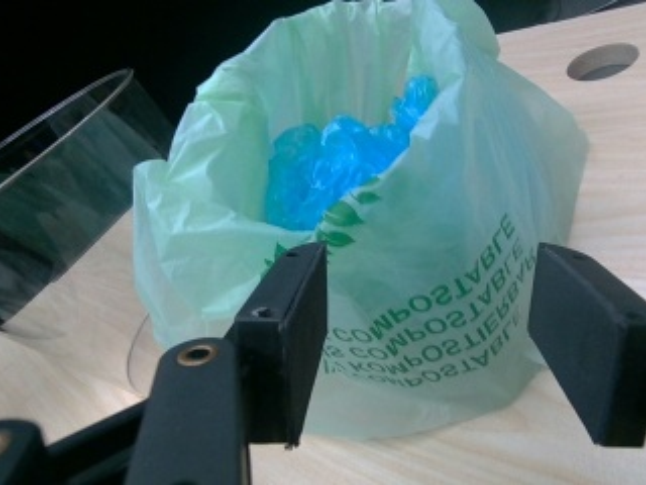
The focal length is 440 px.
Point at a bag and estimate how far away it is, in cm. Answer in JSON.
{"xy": [435, 182], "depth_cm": 12.8}
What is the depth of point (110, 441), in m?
0.061
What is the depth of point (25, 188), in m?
0.185
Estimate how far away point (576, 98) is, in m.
0.314
